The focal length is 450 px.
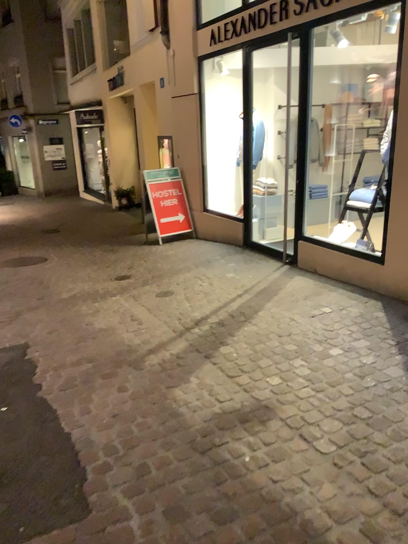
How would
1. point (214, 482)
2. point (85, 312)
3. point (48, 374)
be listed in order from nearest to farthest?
point (214, 482), point (48, 374), point (85, 312)

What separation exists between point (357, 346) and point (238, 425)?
123cm

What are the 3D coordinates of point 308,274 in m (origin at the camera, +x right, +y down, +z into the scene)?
(1.13, 0.09, 4.86)

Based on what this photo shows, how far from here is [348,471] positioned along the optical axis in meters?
1.95

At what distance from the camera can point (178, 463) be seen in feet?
6.79

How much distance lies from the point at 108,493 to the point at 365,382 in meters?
1.59

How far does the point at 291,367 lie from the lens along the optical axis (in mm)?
2914

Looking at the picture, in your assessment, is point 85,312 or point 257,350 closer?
point 257,350

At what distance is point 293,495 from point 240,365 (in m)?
1.19

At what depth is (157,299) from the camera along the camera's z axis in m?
4.41

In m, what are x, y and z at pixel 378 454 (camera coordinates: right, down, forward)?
(0.79, 0.85, 2.04)

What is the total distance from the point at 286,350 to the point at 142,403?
1.11 meters

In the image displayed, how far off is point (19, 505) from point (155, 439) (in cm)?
66

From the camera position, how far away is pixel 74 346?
3434mm

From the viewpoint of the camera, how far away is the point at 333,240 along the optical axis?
4.78 meters

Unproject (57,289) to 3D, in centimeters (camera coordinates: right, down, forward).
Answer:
(-160, 25, 497)

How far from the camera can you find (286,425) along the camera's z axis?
231 centimetres

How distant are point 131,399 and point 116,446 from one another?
45cm

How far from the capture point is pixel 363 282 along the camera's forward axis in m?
4.31

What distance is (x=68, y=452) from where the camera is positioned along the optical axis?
219 cm

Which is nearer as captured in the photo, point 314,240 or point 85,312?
point 85,312

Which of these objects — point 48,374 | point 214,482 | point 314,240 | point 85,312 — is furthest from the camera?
point 314,240

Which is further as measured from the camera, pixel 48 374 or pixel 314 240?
pixel 314 240
